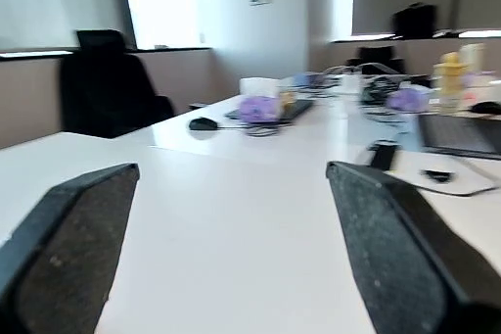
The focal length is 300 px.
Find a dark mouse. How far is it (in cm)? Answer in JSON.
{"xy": [202, 123], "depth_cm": 84.7}
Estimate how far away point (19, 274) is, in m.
0.05
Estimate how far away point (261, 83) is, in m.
0.85
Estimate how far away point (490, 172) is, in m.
0.53
